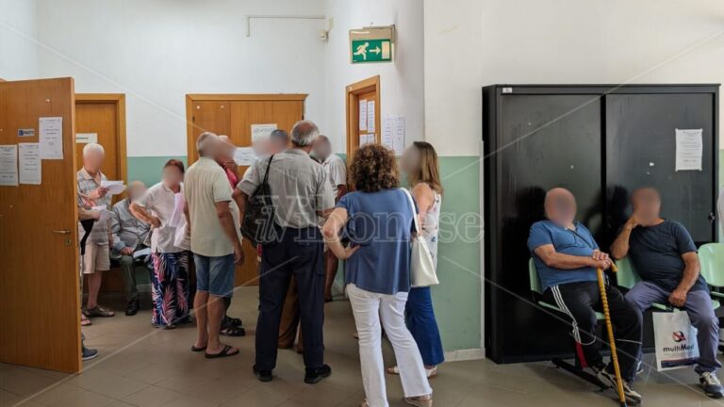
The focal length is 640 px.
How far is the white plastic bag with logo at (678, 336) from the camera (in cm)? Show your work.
Edges: (675, 308), (675, 369)
Physical size ~ 35.0 cm
Size in pixels = 369 - 308 = 61 px
Distance = focal length * physical size / size in pixels = 640 * 35.0 / 61 = 367.2 cm
